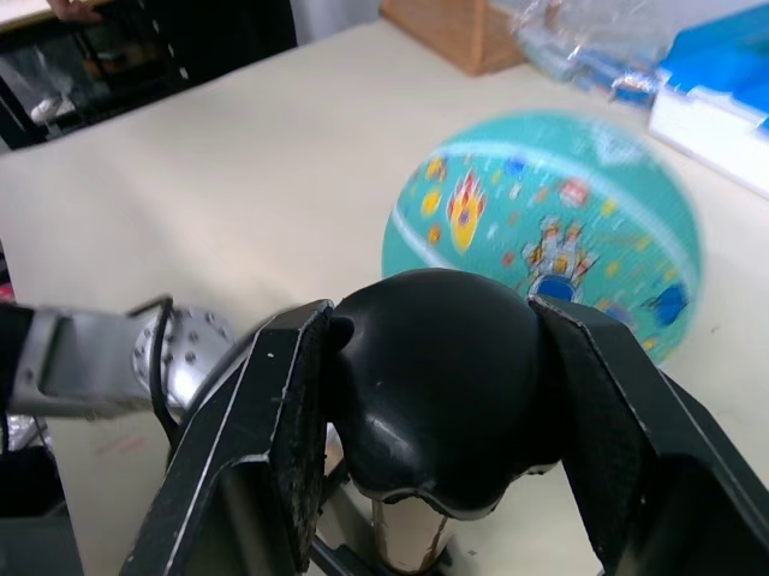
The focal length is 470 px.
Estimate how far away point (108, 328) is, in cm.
27.6
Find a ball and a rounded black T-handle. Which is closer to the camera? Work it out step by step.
Ball: at (546, 203), depth ≈ 22.3 cm
Rounded black T-handle: at (434, 375), depth ≈ 7.5 cm
Comparison: 7.5 < 22.3
Answer: rounded black T-handle
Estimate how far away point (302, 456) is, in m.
0.07
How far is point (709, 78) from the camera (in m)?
0.44
